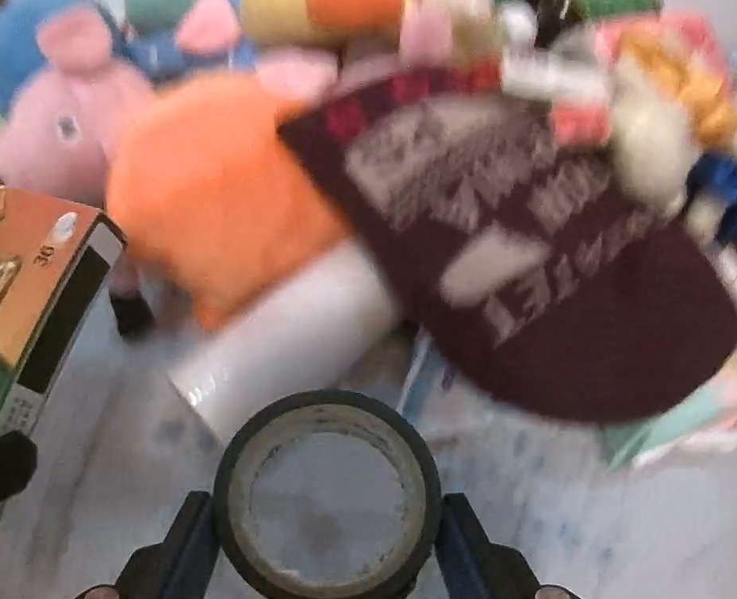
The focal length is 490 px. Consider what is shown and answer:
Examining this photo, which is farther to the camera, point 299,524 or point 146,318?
point 146,318

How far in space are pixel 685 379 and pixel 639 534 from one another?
0.228 ft

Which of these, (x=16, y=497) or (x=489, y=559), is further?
(x=16, y=497)

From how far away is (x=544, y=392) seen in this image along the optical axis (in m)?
0.138

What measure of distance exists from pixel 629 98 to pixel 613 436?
13.4 centimetres

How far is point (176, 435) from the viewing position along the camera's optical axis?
176 mm

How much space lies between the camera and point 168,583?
0.219 ft

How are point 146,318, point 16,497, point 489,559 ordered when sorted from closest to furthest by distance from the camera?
point 489,559
point 16,497
point 146,318

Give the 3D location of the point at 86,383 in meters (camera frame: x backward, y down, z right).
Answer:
(-0.188, 0.034, -0.124)

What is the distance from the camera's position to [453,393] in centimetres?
18.6

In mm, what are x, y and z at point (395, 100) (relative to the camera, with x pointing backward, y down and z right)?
(-179, -77, 11)

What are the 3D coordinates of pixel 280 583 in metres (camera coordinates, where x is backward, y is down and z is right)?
(-0.088, 0.058, -0.018)

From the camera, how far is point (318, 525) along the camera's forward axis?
0.158m

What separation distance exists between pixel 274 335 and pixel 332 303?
0.022 m

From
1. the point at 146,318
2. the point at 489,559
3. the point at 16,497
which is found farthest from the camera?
the point at 146,318

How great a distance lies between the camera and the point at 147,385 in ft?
0.619

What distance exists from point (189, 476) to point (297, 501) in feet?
0.141

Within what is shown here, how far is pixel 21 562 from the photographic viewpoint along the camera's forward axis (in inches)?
5.42

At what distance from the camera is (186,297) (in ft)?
0.707

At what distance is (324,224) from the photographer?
0.179 m

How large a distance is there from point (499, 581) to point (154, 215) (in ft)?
0.514

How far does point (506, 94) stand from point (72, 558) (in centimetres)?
25.0

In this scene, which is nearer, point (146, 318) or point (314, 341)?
point (314, 341)
